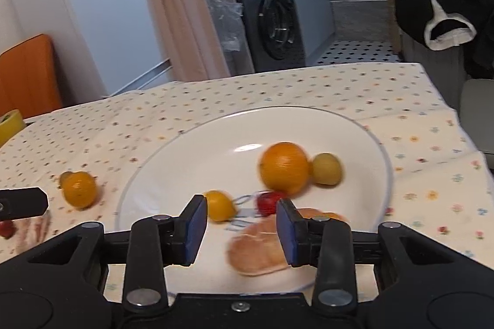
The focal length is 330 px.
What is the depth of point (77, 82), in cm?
111.5
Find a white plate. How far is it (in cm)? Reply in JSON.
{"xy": [217, 155], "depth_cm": 31.0}
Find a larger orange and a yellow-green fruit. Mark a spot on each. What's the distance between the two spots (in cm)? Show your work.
Larger orange: pixel (283, 165), depth ≈ 24.0 cm
Yellow-green fruit: pixel (326, 169), depth ≈ 24.4 cm
Offset across the image ≈ 3.5 cm
Depth offset = 24.4 - 24.0 = 0.4 cm
Total distance = √(offset across the image² + depth offset²) = √(3.5² + 0.4²) = 3.5 cm
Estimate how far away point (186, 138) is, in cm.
31.4
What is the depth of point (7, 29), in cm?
114.4
